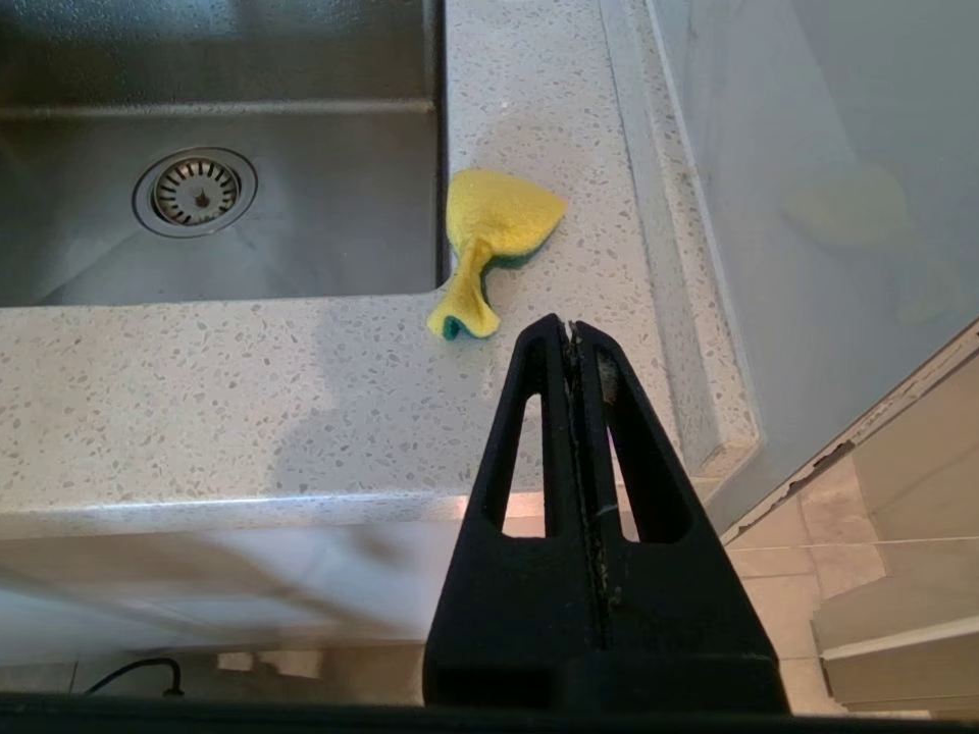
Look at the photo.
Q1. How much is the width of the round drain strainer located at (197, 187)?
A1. ~11.2 cm

